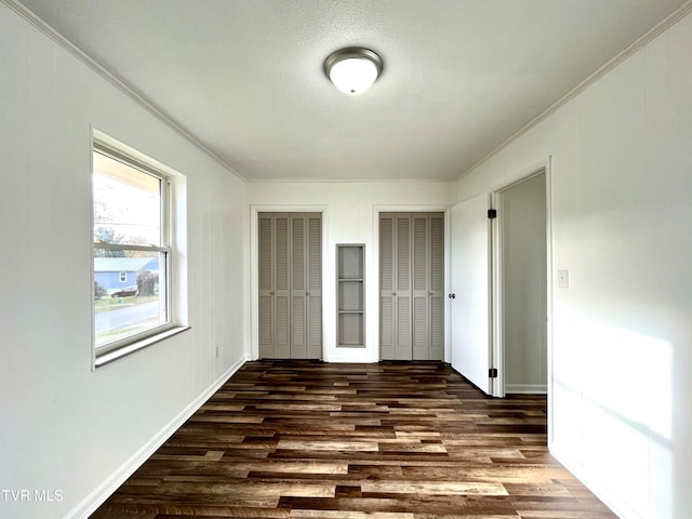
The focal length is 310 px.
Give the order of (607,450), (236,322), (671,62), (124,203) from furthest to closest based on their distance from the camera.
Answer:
(236,322) → (124,203) → (607,450) → (671,62)

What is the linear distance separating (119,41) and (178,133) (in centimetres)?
110

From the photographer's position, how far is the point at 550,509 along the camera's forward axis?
1.74 m

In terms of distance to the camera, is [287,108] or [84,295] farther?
[287,108]

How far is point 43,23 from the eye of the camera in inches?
55.0

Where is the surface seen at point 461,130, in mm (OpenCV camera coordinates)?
(957, -1073, 2605)

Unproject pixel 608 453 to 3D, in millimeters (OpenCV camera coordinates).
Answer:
(1479, 1095, 1770)

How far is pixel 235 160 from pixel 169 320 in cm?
179

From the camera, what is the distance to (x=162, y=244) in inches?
104

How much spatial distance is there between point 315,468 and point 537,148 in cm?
279

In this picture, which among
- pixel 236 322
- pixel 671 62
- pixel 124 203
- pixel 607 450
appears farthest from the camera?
pixel 236 322

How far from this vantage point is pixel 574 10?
1.32 metres

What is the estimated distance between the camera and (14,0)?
1.28m

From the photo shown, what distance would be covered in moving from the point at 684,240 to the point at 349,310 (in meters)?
3.46

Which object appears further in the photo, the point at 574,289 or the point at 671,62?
the point at 574,289

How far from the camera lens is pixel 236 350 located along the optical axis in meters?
3.96

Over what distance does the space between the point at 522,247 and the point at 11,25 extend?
153 inches

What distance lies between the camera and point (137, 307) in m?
2.30

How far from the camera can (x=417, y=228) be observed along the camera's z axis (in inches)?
170

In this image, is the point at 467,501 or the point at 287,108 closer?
the point at 467,501

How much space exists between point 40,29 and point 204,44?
691 millimetres

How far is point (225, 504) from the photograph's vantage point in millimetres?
1769

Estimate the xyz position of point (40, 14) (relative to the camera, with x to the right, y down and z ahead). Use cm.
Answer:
(-132, -106, 136)
